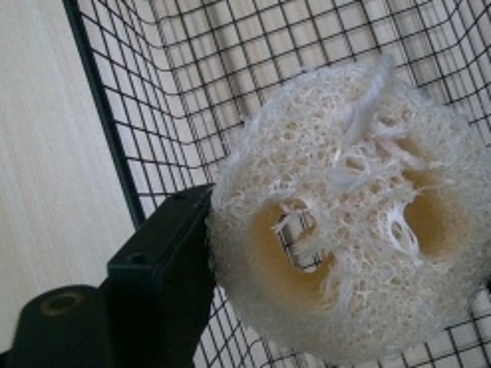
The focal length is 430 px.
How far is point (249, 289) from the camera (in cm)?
8.3
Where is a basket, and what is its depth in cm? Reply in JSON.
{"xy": [205, 18], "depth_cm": 22.3}
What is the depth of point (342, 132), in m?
0.08
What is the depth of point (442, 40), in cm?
21.6
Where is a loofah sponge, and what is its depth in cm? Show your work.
Pixel: (360, 160)
Edges: (267, 337), (440, 106)
Apparent span = √((440 − 267)² + (337 − 106)²) = 289 px
Real span ≈ 5.5 cm
Depth = focal length × real span / apparent span = 430 × 5.5 / 289 = 8.2 cm
